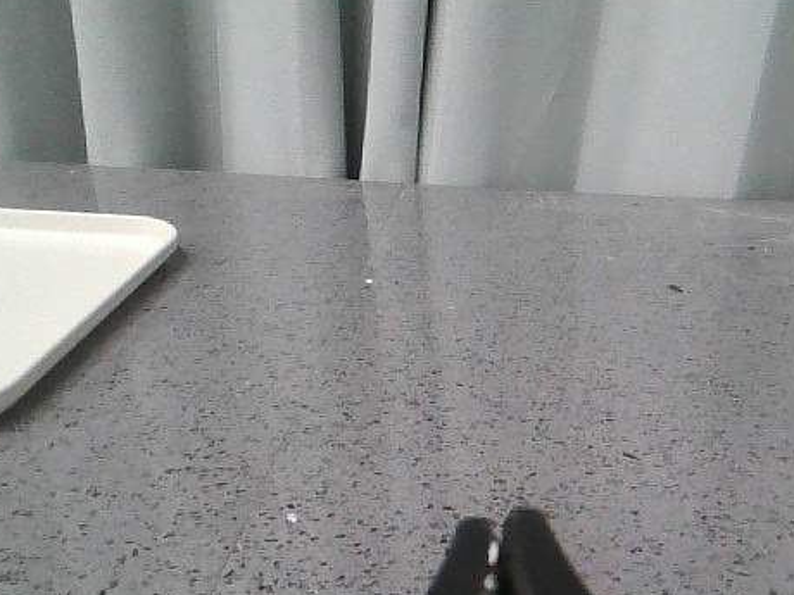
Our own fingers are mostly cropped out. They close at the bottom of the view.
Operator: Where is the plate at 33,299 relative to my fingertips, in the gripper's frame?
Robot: left: 0.216 meters; down: 0.046 meters; forward: 0.276 meters
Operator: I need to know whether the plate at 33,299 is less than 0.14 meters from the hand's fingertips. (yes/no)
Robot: no
